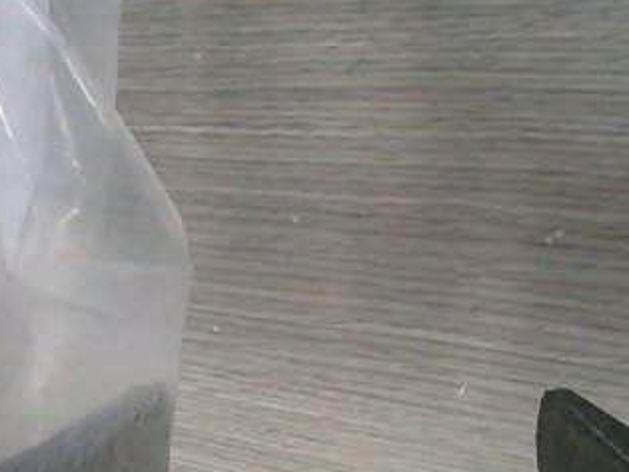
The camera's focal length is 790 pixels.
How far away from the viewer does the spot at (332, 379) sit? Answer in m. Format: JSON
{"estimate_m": 0.226}
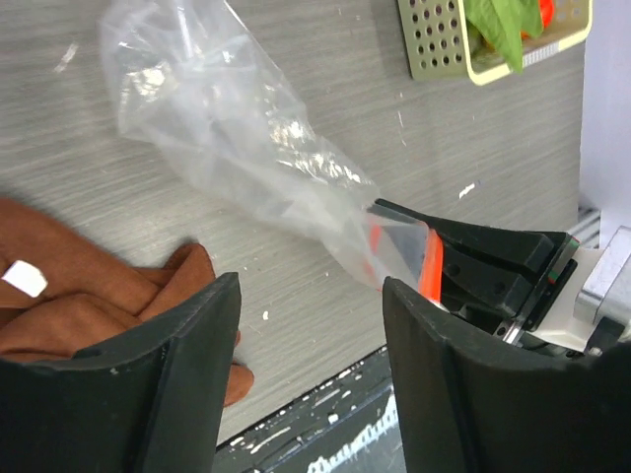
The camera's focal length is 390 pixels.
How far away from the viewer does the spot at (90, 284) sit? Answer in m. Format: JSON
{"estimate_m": 0.289}
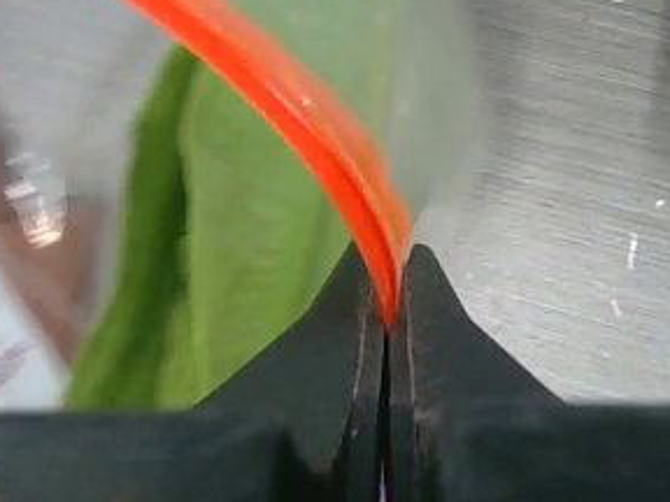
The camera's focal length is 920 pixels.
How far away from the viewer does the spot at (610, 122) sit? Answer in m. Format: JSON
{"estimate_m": 0.393}
